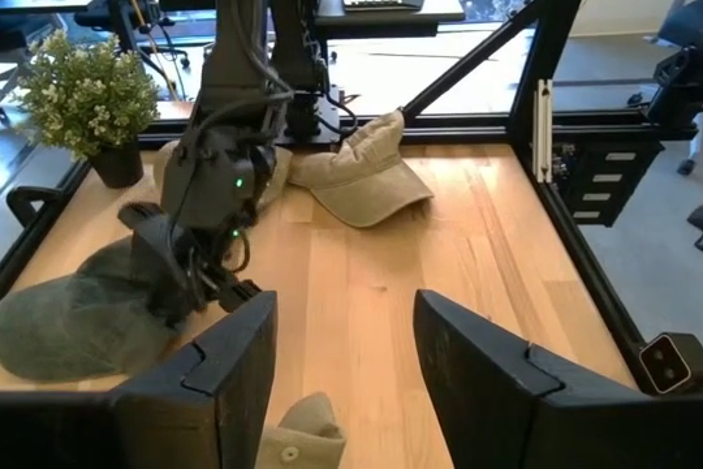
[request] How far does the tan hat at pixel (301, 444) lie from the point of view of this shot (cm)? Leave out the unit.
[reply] 21.3
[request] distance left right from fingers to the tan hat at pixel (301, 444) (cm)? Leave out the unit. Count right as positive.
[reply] -1.5
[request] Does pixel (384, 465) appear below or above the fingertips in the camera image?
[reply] below
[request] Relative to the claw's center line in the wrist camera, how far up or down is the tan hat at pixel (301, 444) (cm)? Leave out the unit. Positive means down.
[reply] 11.5
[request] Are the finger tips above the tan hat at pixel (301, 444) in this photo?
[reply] yes
